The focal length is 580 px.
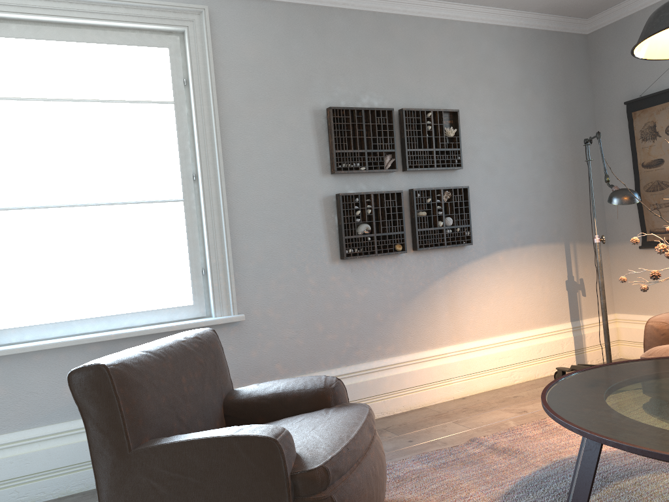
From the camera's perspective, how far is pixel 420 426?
3.44 meters

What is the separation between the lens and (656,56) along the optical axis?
2101 millimetres

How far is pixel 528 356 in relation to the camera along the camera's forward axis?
4.25 meters

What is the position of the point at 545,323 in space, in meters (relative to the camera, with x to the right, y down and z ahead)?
(1.60, 0.58, 4.40)

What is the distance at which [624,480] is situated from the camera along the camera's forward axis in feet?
7.88

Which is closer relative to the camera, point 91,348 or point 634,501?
point 634,501

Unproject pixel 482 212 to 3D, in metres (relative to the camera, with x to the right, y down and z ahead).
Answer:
(1.07, -0.25, 4.19)

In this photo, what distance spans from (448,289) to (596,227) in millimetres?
1026

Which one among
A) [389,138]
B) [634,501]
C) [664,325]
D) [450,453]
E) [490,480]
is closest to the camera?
[634,501]

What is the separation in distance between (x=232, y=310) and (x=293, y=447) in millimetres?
1573

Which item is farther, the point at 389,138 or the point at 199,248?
the point at 389,138

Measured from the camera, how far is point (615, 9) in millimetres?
4441

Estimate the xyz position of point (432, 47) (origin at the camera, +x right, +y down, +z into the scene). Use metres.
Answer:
(0.69, -1.40, 4.07)

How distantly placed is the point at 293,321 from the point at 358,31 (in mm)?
1932

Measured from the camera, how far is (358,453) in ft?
6.46

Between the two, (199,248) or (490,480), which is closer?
(490,480)

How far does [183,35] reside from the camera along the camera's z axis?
336 centimetres

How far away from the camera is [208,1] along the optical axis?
11.1 feet

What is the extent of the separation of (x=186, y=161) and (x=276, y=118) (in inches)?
24.0

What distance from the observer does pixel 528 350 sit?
14.0 feet

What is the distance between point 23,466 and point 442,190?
291cm

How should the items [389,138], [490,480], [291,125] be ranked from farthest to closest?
[389,138]
[291,125]
[490,480]

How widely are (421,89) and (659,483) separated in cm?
273
